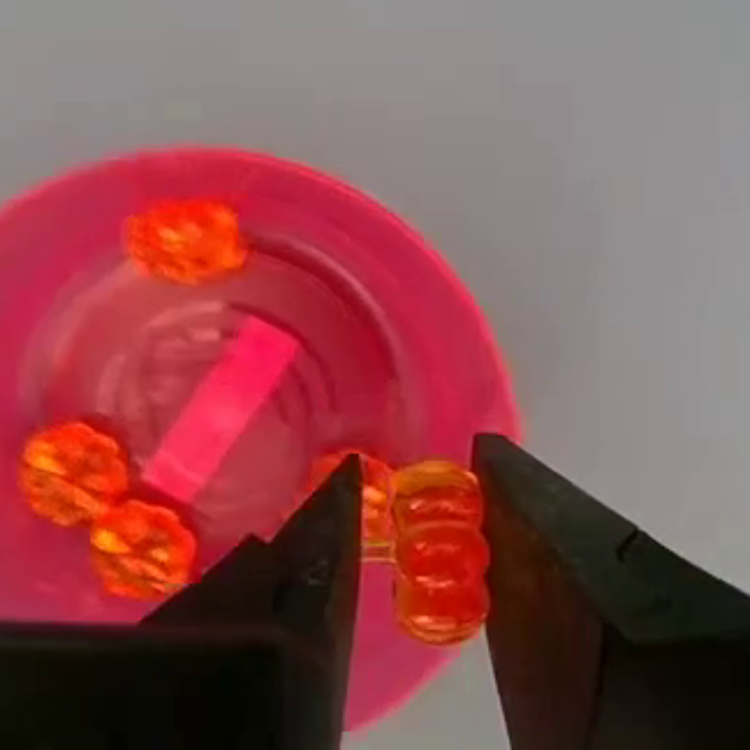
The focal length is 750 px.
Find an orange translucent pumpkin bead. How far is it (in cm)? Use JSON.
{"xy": [72, 468], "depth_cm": 17.2}
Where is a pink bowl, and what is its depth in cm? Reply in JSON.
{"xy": [47, 336], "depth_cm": 16.9}
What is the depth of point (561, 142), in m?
0.178
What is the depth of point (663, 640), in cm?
5.3
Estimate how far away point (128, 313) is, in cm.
17.5
